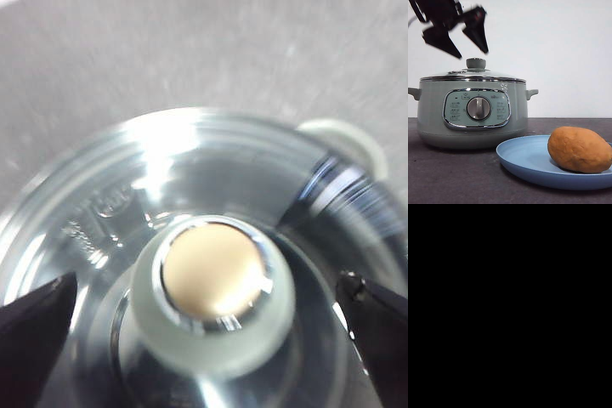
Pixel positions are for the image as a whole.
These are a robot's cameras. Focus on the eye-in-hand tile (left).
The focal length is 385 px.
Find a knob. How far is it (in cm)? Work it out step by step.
Pixel: (215, 293)
Edges: (178, 236), (247, 309)
Span in the image = √((247 - 178)² + (309 - 236)²) = 100 px
Physical span ≈ 3.9 cm
Depth = focal length · physical span / span in the image = 385 · 3.9 / 100 = 15.0 cm
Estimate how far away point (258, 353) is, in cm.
15.9
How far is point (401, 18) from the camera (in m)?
0.497
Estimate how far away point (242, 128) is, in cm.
25.2
